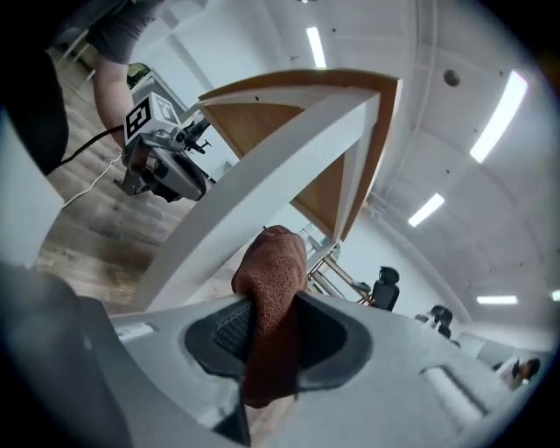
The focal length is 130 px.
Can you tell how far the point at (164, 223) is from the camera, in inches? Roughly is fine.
The camera is 26in from the point at (164, 223).

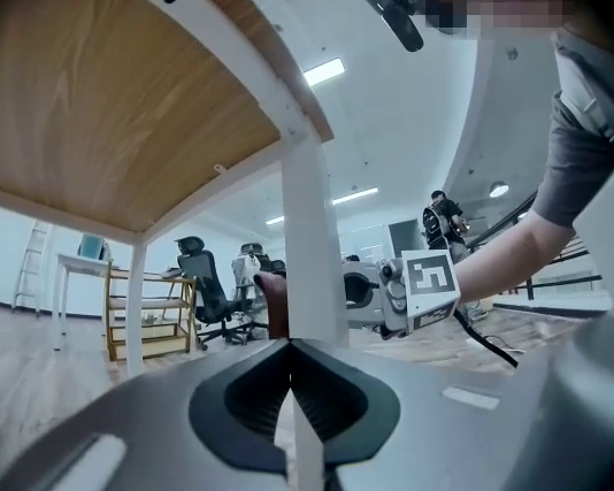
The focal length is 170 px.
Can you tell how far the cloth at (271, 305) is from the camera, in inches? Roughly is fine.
The camera is 8in from the cloth at (271, 305).

